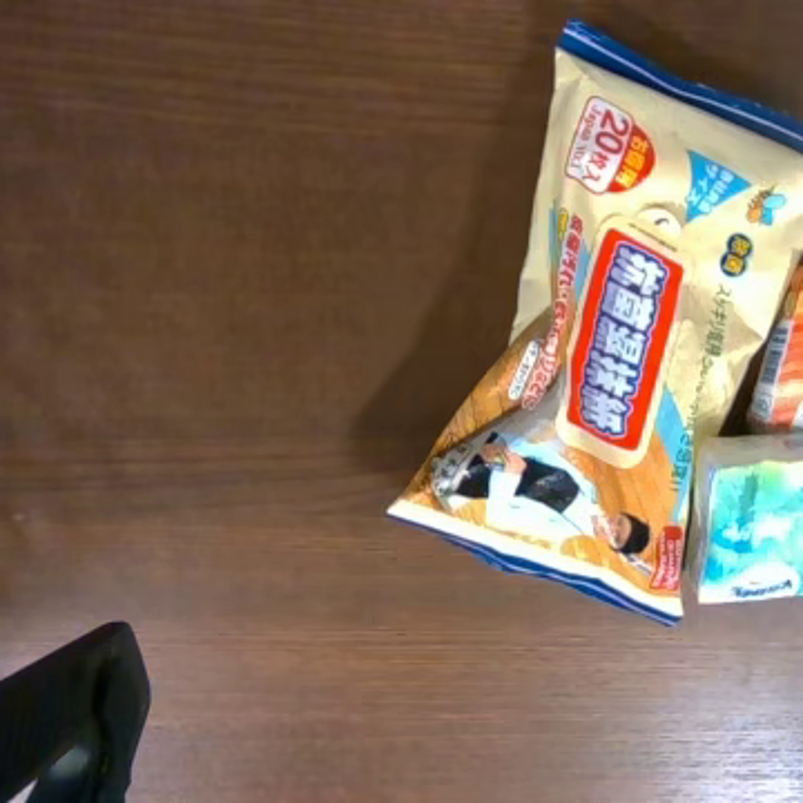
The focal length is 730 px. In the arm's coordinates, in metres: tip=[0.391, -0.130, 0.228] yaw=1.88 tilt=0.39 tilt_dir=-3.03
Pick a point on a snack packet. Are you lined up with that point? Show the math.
Snack packet: pixel (690, 181)
Going straight down, the gripper lands at: (464, 452)
Offset right in the picture ≈ 0.093 m
Offset up in the picture ≈ 0.111 m
Picture right, in the arm's axes = (cos(yaw), sin(yaw)) = (cos(1.88), sin(1.88)) = (-0.304, 0.953)
Picture up, in the arm's axes = (-sin(yaw), cos(yaw)) = (-0.953, -0.304)
Move = offset right · picture right + offset up · picture up = 0.093 · (-0.304, 0.953) + 0.111 · (-0.953, -0.304) = (-0.134, 0.055) m
Target = tip + move = (0.391, -0.130) + (-0.134, 0.055) = (0.257, -0.075) m
Distance to move = √((-0.134)² + 0.055²) = 0.145 m
Lined up (within 0.02 m)? 0.145 ≥ 0.02, so no
